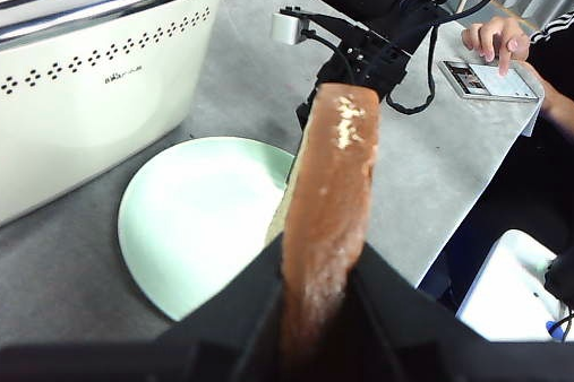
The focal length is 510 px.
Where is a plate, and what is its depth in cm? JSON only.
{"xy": [202, 200], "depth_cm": 44.8}
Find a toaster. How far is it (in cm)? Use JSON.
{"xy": [78, 31], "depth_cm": 29.7}
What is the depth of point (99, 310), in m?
0.360
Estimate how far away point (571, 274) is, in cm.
51.1
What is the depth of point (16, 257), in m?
0.367
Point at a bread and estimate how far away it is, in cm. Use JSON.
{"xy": [325, 219], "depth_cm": 10.2}
